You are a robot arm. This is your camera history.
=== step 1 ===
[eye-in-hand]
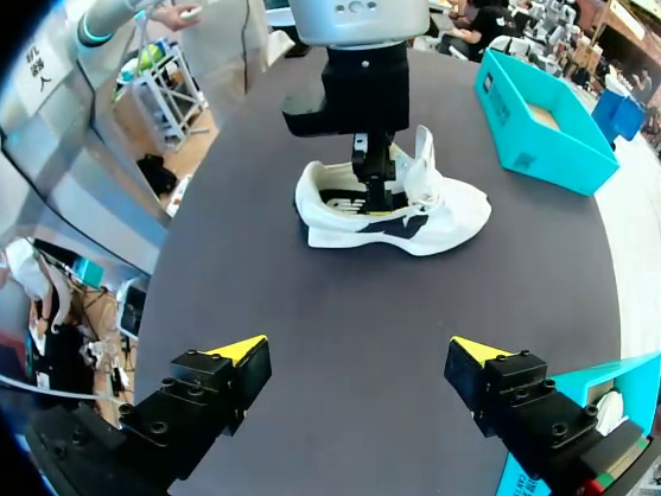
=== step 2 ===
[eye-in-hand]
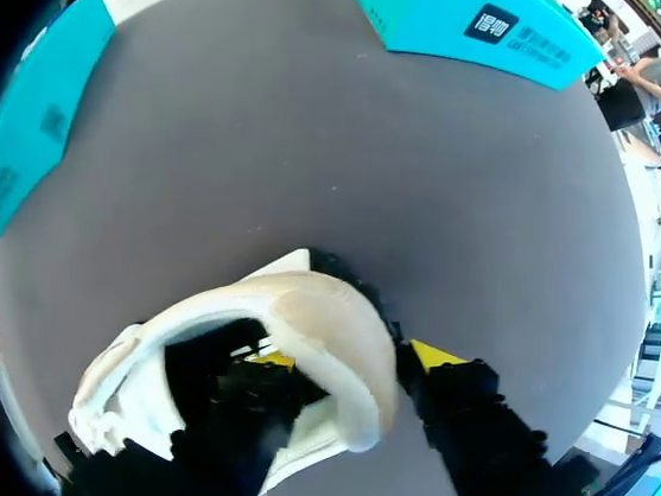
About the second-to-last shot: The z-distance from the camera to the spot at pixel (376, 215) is 29.8 cm.
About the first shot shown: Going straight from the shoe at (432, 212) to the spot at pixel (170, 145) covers 220.2 cm.
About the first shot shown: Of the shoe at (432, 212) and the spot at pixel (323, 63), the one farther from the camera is the spot at pixel (323, 63).
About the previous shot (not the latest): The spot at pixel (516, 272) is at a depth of 32.4 cm.
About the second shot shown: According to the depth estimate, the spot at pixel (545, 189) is 20.1 cm from the camera.
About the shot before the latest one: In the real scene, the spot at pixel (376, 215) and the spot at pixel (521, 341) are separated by 29.7 cm, point to point.
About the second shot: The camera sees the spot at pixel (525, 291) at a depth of 18.5 cm.
